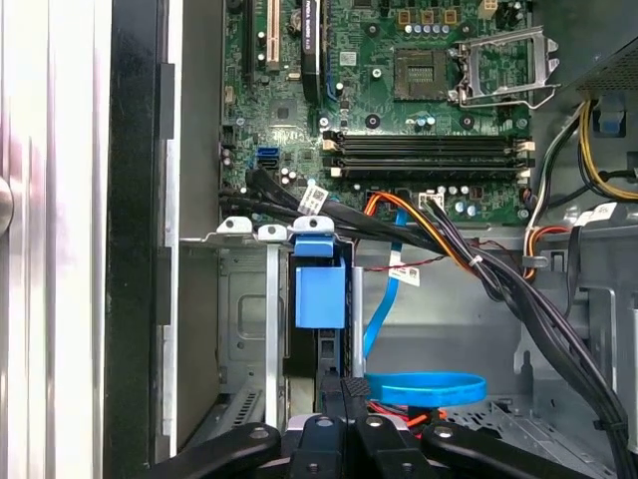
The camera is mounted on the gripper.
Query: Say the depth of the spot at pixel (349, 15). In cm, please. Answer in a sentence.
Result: The range from the camera to the spot at pixel (349, 15) is 32 cm.
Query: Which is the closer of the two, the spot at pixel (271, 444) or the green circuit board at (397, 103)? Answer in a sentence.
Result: Of the spot at pixel (271, 444) and the green circuit board at (397, 103), the lower depth value goes to the spot at pixel (271, 444).
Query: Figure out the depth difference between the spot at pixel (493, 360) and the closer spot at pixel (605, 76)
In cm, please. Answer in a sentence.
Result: The depth of the spot at pixel (493, 360) exceeds that of the spot at pixel (605, 76) by 6 cm.
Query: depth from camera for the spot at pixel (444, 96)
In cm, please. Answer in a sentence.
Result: The photo places the spot at pixel (444, 96) at a depth of 31 cm.
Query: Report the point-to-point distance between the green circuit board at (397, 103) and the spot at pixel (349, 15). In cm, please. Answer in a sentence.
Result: The straight-line distance between the green circuit board at (397, 103) and the spot at pixel (349, 15) is 8 cm.
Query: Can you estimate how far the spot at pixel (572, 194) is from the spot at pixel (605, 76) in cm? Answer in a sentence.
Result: Measured point to point, the spot at pixel (605, 76) and the spot at pixel (572, 194) are 9 cm apart.
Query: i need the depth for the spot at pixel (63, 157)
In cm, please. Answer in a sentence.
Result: Seen from the camera, the spot at pixel (63, 157) lies at a depth of 34 cm.
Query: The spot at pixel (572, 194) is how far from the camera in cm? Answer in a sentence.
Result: In this image, the depth of the spot at pixel (572, 194) is roughly 32 cm.
